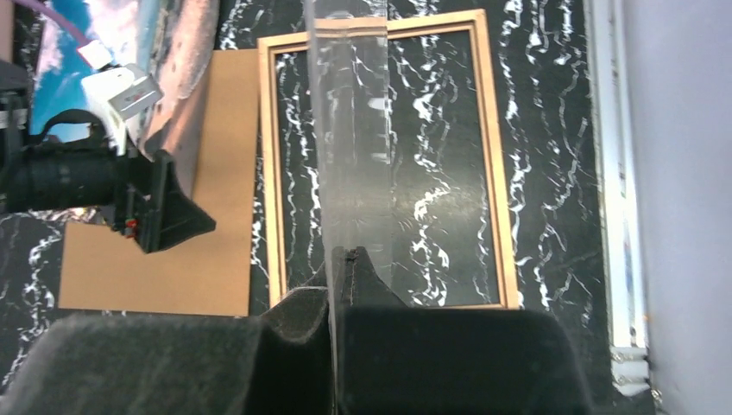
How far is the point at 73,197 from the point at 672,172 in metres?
0.67

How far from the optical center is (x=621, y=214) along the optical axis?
51.5cm

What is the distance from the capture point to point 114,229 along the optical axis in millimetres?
351

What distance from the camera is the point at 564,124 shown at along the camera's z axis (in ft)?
1.72

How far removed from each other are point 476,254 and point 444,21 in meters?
0.34

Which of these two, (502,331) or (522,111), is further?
(522,111)

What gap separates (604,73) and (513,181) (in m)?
0.21

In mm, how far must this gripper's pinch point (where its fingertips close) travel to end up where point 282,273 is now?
415

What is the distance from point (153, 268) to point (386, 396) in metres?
0.62

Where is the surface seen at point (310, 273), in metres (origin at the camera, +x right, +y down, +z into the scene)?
(-0.081, 0.090, 0.540)

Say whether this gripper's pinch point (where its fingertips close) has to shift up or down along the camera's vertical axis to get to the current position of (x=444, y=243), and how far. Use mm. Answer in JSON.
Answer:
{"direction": "down", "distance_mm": 27}

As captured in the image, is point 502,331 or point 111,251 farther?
point 111,251

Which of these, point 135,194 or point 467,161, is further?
point 467,161

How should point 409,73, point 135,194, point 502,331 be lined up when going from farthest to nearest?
1. point 409,73
2. point 135,194
3. point 502,331

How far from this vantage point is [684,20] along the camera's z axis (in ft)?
1.47

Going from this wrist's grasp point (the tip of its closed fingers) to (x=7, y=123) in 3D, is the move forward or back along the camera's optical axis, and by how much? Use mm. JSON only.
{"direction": "forward", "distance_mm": 120}

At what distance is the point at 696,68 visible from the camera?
1.414 feet

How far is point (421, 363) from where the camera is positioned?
0.03m

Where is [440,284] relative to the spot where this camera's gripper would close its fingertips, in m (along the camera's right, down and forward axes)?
(0.111, 0.084, 0.372)

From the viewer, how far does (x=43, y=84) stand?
0.61m

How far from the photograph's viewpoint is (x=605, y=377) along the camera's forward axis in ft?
1.61

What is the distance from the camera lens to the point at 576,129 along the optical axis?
522 mm

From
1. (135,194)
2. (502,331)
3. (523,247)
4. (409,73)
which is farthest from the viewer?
(409,73)

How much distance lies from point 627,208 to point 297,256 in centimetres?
47.0

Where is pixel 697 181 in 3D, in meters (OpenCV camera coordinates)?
(0.388, -0.034, 0.434)

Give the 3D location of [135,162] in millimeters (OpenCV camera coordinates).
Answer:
(-215, -46, 347)

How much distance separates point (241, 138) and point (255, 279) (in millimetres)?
212
